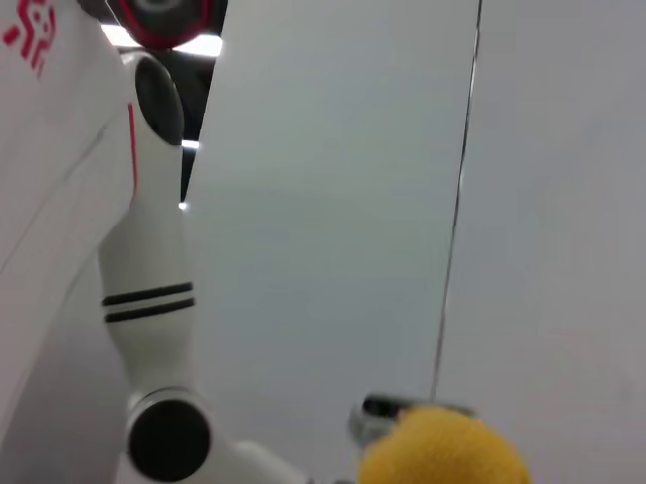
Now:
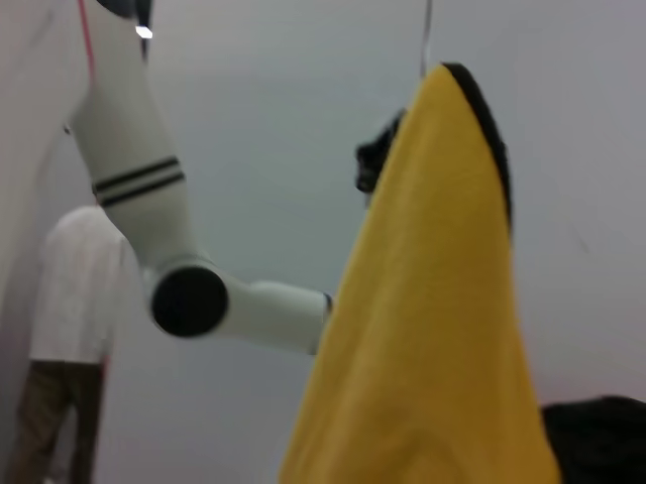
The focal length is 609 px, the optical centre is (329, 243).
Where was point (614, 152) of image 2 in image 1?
out of view
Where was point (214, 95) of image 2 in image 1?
[254, 214]
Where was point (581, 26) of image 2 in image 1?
[621, 172]
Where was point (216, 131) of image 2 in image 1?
[252, 248]
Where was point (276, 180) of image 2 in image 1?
[306, 301]
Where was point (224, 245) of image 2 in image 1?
[248, 364]
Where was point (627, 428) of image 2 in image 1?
out of view
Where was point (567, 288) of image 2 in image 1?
[609, 442]
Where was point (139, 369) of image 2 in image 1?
out of view
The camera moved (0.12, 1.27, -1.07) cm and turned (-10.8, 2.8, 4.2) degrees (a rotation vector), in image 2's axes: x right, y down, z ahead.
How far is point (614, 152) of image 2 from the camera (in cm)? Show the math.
Same point in image 1: out of view, so can't triangulate
Depth by eye ≈ 80.1 cm
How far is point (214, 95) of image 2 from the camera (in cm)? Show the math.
Same point in image 1: (254, 214)
Lens distortion: small
Corrected for the turn = (254, 214) rotated by (10.8, -2.8, -4.2) degrees = (215, 103)
Disparity in y = 103 − 95 = 8 px, too small to triangulate
Depth by eye ≈ 84.2 cm
